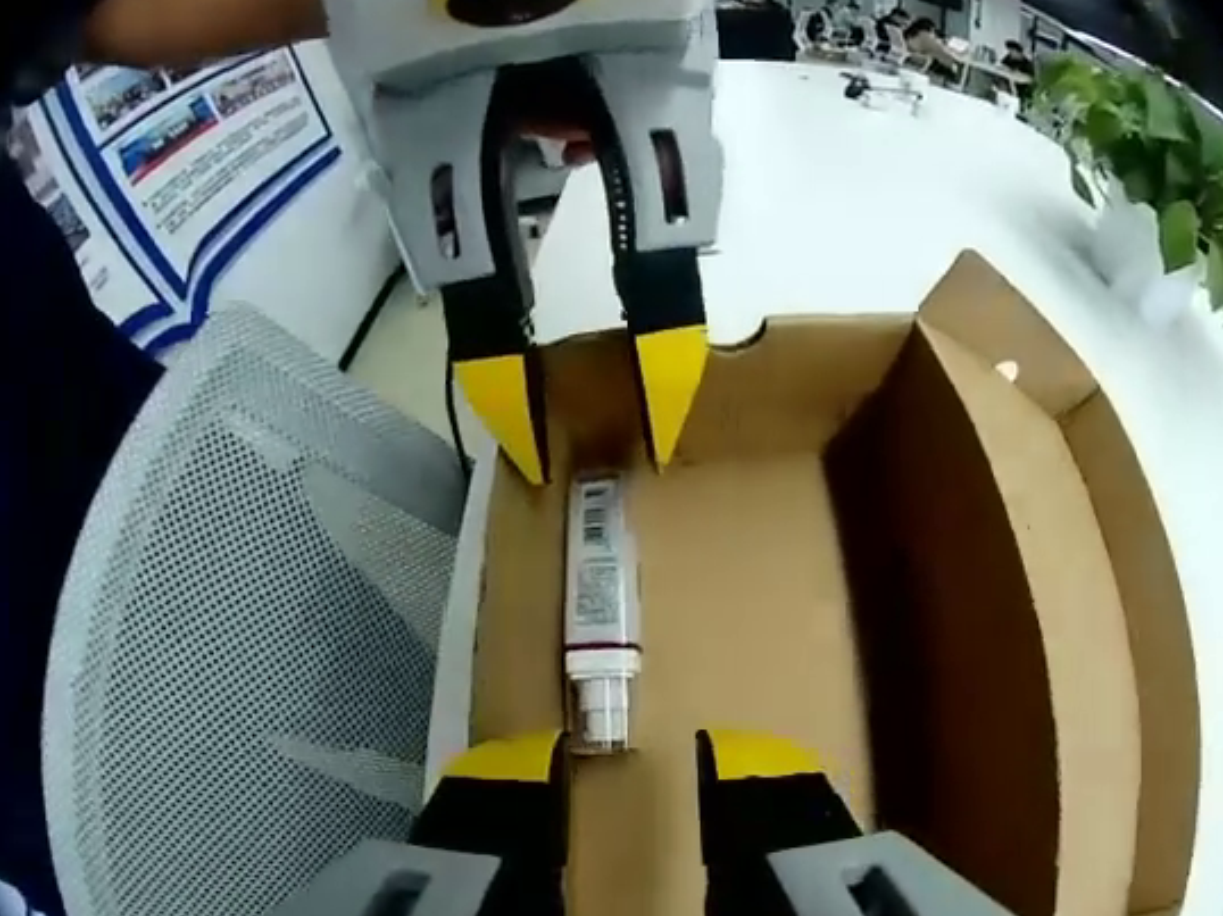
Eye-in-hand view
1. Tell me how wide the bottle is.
~0.029 meters
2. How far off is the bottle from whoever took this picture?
~0.179 meters
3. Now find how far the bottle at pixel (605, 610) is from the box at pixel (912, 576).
~0.123 meters
